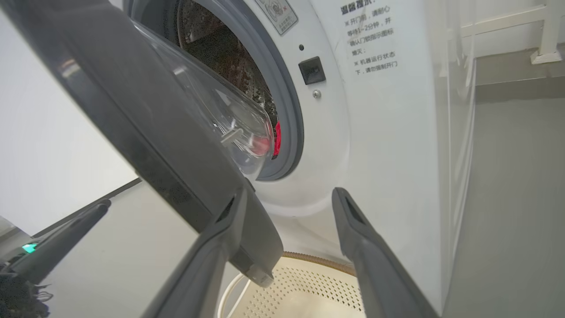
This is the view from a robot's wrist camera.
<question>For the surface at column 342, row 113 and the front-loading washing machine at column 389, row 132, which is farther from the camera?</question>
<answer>the surface at column 342, row 113</answer>
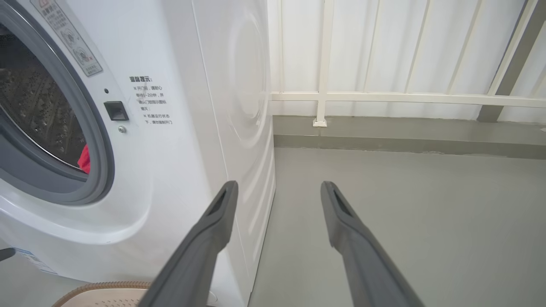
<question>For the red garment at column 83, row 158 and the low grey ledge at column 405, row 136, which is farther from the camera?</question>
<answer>the low grey ledge</answer>
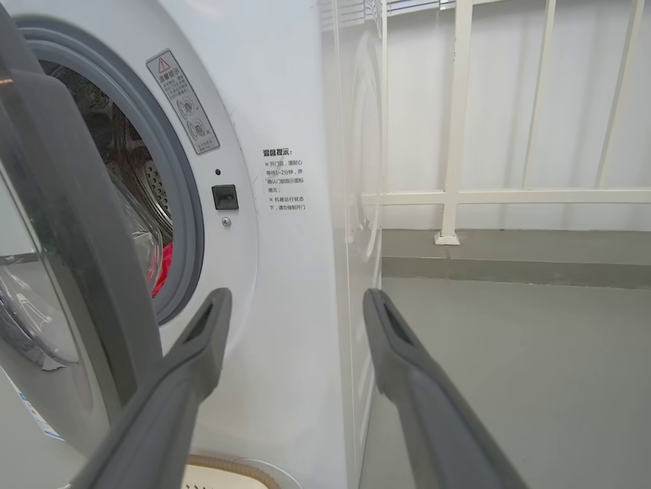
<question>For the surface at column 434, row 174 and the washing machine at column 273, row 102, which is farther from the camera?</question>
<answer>the surface at column 434, row 174</answer>
